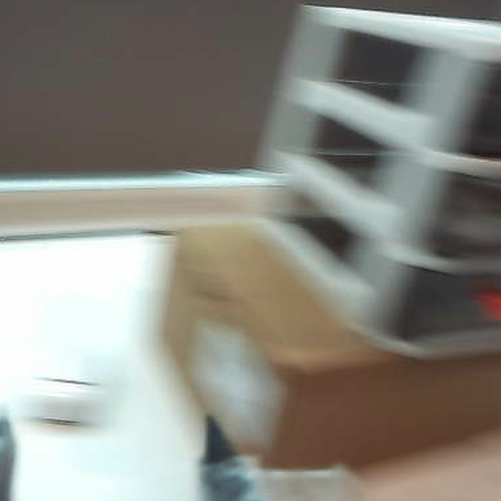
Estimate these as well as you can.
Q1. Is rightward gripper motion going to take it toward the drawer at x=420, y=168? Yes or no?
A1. yes

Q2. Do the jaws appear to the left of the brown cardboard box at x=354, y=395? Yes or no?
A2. yes

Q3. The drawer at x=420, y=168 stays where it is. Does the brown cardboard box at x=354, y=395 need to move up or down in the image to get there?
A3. up

